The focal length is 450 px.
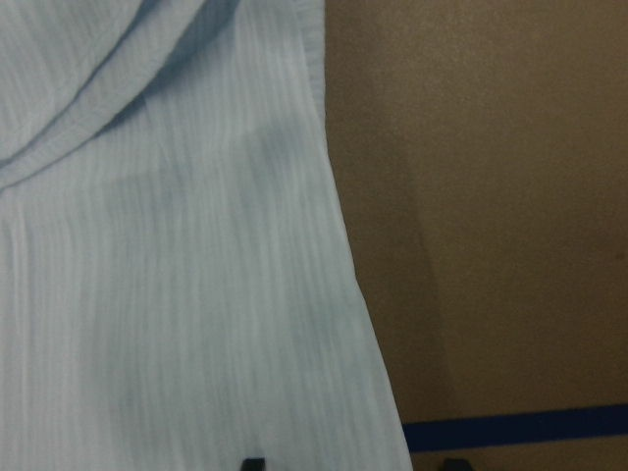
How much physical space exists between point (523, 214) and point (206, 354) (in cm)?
11.9

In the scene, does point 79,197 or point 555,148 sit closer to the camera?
point 555,148

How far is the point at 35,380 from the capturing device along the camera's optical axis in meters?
0.17

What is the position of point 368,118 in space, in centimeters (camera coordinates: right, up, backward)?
(1.9, 4.1, -16.2)

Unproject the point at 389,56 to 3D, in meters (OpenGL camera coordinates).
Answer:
(0.026, 0.064, -0.163)

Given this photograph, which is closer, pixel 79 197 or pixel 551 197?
pixel 551 197

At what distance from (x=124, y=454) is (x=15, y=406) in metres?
0.05

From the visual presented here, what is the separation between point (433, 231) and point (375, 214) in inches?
0.81

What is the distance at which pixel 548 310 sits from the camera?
149mm

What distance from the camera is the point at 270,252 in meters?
0.16

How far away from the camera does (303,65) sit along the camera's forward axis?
0.521ft

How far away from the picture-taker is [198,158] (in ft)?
0.55

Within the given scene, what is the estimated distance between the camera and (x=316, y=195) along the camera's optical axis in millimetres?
157

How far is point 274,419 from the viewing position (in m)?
0.15

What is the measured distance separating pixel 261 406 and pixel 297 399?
0.01 m

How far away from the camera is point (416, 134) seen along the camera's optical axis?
0.16 meters

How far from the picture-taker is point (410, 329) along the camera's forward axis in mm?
155

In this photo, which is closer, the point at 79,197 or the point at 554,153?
the point at 554,153

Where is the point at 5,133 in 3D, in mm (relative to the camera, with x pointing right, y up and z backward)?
(-124, 40, -181)

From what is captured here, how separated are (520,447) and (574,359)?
0.03m

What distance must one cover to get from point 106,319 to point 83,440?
4.4 cm
